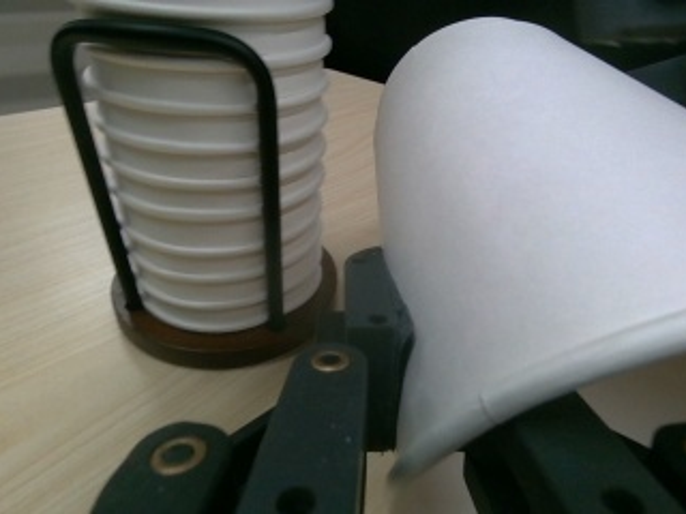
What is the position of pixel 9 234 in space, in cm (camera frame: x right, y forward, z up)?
(-19.2, 26.9, 1.3)

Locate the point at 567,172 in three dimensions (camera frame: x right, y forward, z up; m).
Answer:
(0.036, 0.074, 0.014)

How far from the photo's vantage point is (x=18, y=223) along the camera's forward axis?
27.7 centimetres

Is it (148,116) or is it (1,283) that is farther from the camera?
(1,283)

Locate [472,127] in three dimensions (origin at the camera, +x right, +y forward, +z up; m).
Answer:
(0.026, 0.094, 0.026)

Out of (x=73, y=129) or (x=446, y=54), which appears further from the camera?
(x=73, y=129)

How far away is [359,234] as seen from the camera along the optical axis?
0.962 ft

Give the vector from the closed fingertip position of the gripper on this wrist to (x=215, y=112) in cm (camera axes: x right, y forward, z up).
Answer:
(-5.0, 3.2, 5.3)

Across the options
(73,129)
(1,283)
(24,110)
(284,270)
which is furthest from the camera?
(24,110)

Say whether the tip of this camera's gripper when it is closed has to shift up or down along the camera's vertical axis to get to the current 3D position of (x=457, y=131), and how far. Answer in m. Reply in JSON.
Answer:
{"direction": "up", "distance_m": 0.034}

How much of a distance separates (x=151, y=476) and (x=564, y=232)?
0.209ft

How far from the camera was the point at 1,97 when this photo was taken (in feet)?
4.404

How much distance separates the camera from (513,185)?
79 millimetres

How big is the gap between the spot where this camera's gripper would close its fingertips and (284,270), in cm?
8.8

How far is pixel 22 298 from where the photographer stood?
22.4 cm

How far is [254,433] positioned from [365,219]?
0.247 metres

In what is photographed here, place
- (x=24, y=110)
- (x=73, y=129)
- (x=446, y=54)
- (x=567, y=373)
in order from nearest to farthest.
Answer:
(x=567, y=373)
(x=446, y=54)
(x=73, y=129)
(x=24, y=110)

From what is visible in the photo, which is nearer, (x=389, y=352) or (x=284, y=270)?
(x=389, y=352)

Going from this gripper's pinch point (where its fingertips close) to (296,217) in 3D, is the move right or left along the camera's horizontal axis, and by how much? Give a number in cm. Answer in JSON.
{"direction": "left", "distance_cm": 2.9}

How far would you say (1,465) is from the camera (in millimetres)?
157

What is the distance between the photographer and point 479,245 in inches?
3.06

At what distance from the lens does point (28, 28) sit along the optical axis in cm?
132.2

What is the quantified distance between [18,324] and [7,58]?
1.488m

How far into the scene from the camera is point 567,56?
0.335ft

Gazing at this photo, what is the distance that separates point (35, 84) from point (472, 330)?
1702 mm

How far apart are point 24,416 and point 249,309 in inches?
3.56

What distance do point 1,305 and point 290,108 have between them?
17.3 cm
